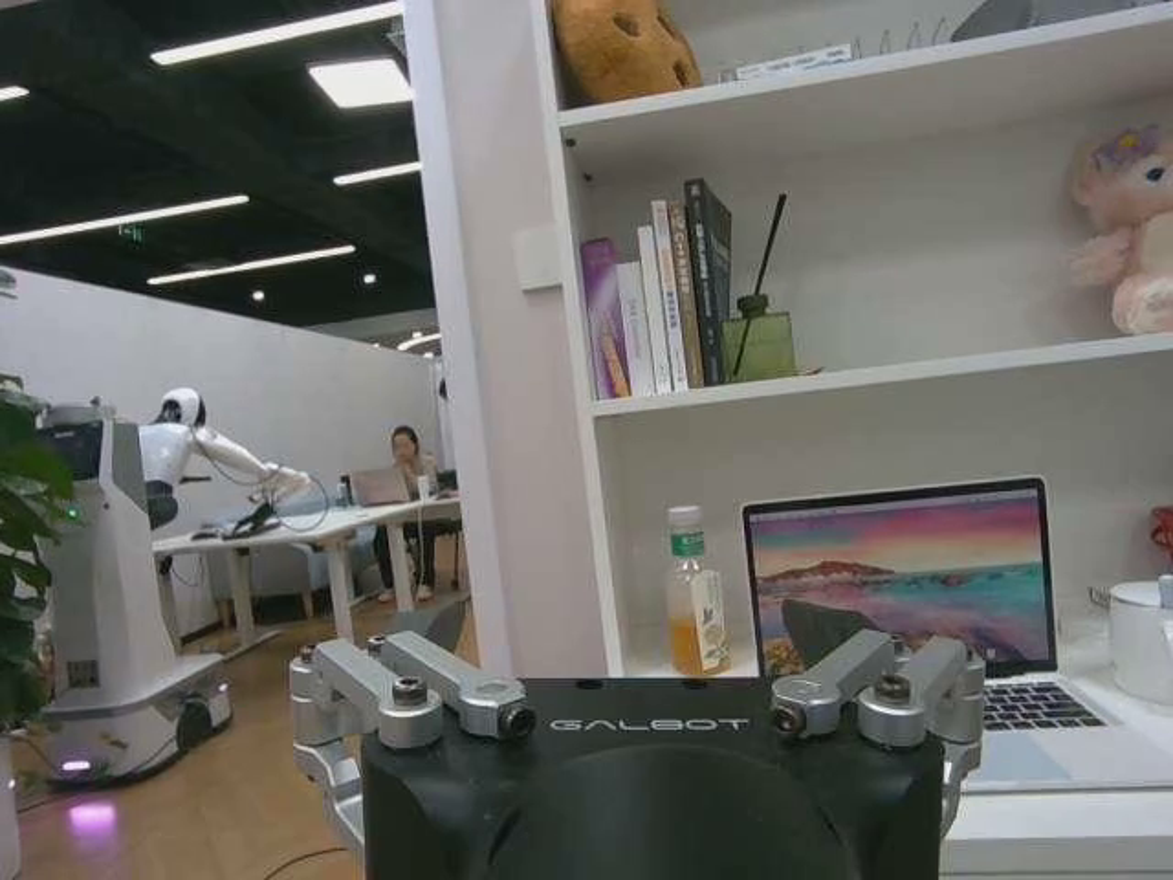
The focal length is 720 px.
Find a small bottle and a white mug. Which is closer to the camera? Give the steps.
Small bottle: pixel (699, 637), depth ~ 86.3 cm
White mug: pixel (1139, 618), depth ~ 67.1 cm
Comparison: 67.1 < 86.3
Answer: white mug
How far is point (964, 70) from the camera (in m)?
0.813
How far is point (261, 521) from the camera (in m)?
3.336
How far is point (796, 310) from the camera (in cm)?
105.6
